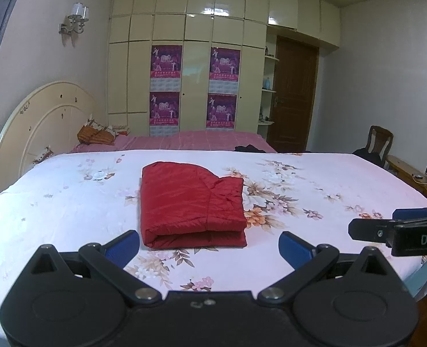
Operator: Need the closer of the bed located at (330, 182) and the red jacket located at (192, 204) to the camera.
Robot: The red jacket
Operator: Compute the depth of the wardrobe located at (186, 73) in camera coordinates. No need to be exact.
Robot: 253 cm
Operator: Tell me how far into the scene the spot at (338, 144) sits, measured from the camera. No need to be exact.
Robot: 292 cm
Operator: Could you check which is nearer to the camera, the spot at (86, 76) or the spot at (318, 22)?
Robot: The spot at (86, 76)
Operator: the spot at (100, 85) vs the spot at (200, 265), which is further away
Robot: The spot at (100, 85)
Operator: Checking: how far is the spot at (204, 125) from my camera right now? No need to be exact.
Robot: 285 cm
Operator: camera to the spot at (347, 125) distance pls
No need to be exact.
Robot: 268 cm
